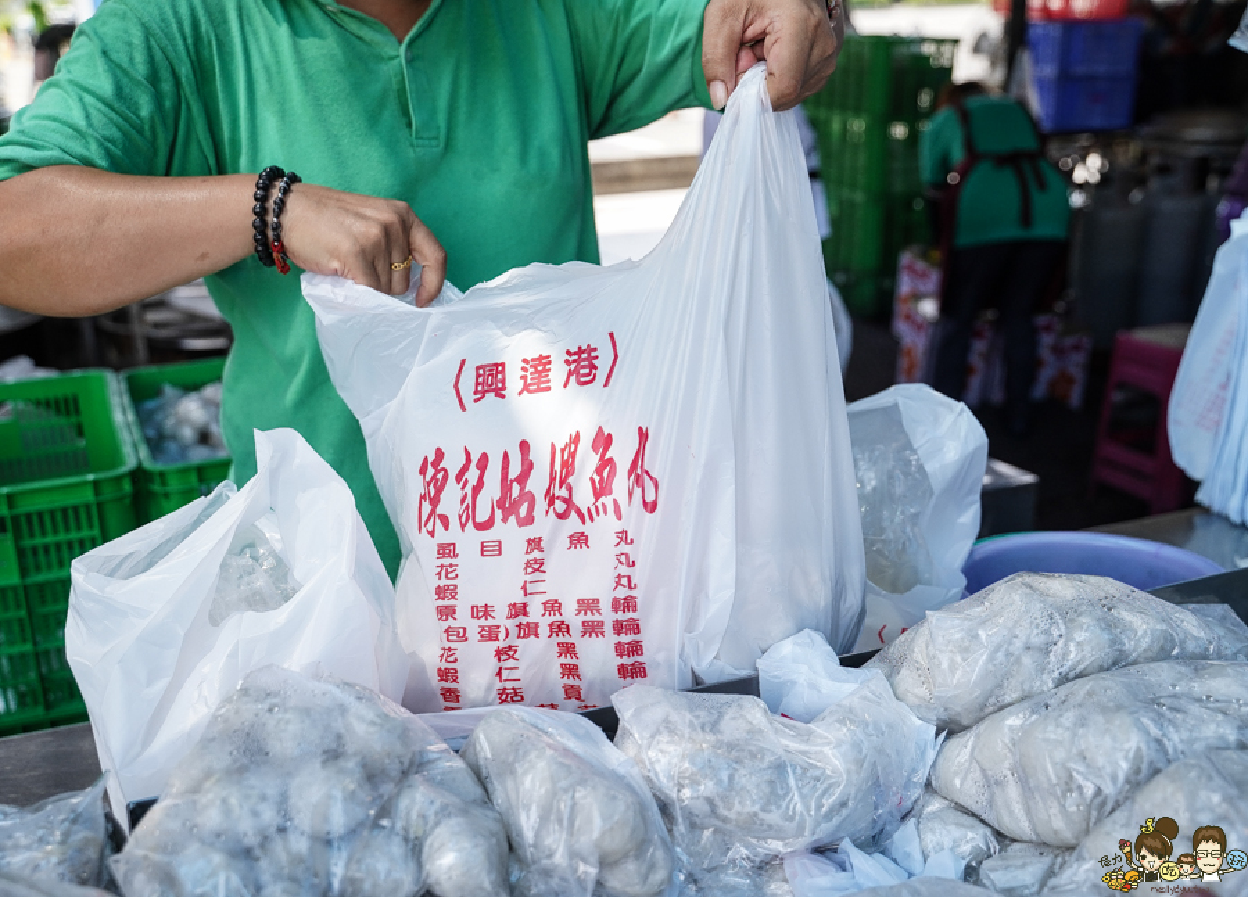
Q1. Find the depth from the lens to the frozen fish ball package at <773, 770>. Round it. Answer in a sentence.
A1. The distance between the camera and the frozen fish ball package at <773, 770> comes out to 1.1 m.

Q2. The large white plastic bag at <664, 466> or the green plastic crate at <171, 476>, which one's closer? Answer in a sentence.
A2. Weighing the green plastic crate at <171, 476> against the large white plastic bag at <664, 466> for camera distance, the nearer is the large white plastic bag.

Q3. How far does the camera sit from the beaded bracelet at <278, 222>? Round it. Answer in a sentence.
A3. The beaded bracelet at <278, 222> is at a depth of 1.3 m.

